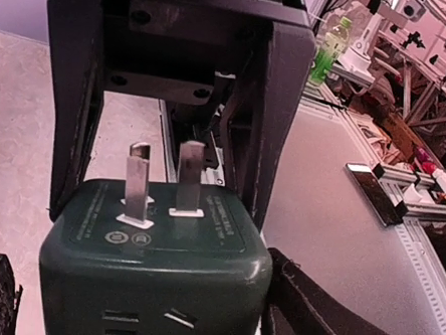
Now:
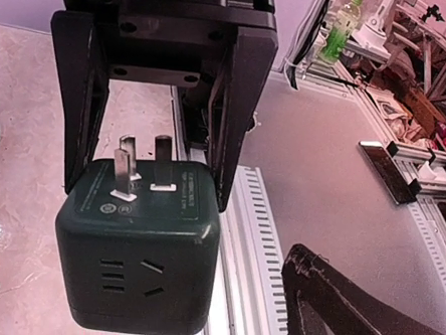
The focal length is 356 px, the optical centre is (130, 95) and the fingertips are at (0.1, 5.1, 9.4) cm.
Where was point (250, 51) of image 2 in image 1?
[288, 51]
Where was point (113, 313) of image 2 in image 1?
out of view
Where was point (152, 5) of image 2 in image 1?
out of view
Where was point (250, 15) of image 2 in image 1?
[284, 12]
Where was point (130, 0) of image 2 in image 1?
out of view
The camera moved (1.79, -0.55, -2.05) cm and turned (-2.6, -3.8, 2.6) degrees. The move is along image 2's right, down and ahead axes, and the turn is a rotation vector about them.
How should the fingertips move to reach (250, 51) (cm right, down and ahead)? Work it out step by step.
Match in image 1: (288, 51)
Lens distortion: too large to triangulate
Depth by eye ~ 14.0 cm
Right of the camera ~ 4.9 cm
Down from the camera ~ -1.8 cm
From the fingertips = (right, down, depth) - fingertips = (4.9, -1.8, 14.0) - (0.1, 5.1, 9.4) = (4.8, -6.9, 4.6) cm
Between the fingers? no
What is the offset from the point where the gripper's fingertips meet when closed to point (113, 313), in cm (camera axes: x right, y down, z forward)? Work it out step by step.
Match in image 1: out of view, so can't triangulate
Depth by eye ~ 11.5 cm
Right of the camera ~ -0.7 cm
Down from the camera ~ 8.1 cm
From the fingertips = (right, down, depth) - fingertips = (-0.7, 8.1, 11.5) - (0.1, 5.1, 9.4) = (-0.8, 3.0, 2.1) cm
Between the fingers? no
